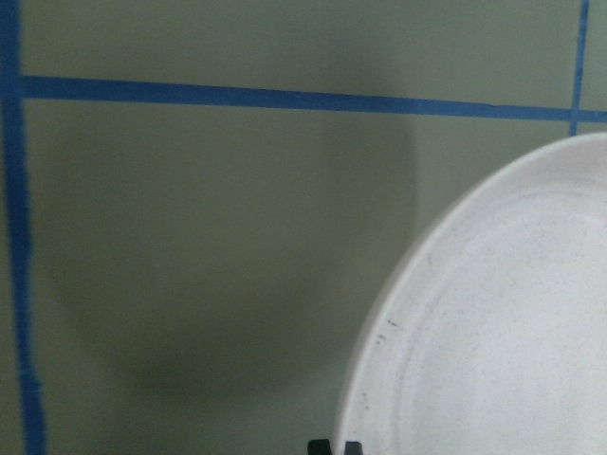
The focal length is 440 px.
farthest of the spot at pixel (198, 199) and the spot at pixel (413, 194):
The spot at pixel (413, 194).
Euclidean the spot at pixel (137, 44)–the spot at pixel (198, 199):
8.3 cm.
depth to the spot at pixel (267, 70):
24.9 cm.
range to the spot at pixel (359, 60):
27.3 cm.
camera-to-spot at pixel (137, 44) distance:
21.8 cm.
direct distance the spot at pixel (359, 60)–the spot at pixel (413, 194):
9.7 cm.
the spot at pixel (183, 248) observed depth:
24.5 cm.
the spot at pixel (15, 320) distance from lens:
21.5 cm.
